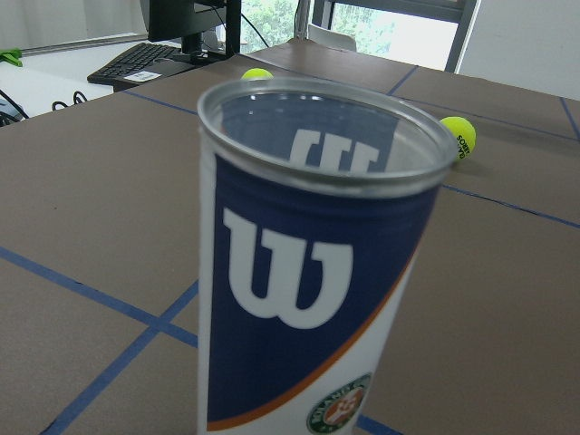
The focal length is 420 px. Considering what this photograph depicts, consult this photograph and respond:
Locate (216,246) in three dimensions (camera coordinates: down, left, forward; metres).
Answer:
(0.008, 0.021, 0.122)

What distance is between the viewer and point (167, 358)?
29.6cm

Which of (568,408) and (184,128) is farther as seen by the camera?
(184,128)

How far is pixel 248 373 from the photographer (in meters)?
0.14

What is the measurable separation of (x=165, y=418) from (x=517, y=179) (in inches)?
23.42

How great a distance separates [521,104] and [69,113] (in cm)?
98.9

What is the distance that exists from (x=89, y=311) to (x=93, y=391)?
0.07 m

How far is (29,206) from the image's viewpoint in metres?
0.43

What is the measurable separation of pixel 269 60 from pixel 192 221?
2.505 ft

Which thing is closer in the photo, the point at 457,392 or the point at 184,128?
the point at 457,392

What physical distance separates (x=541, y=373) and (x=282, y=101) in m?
0.31

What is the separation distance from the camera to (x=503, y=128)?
2.779 feet

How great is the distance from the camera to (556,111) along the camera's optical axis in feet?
3.32

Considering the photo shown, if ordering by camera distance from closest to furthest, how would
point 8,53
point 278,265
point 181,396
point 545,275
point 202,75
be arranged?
point 278,265
point 181,396
point 545,275
point 202,75
point 8,53

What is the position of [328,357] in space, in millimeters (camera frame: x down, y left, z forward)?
(42, -12, 129)

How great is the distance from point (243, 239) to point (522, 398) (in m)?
0.29

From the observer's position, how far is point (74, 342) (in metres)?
0.30

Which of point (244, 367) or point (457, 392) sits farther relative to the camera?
point (457, 392)

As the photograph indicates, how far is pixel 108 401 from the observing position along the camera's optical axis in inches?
10.40

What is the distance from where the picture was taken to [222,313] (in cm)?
13.2

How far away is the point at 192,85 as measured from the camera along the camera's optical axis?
0.82m

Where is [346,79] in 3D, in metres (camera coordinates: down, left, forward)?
(-0.337, -0.136, 1.012)

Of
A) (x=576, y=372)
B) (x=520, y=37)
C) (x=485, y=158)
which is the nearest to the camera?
(x=576, y=372)
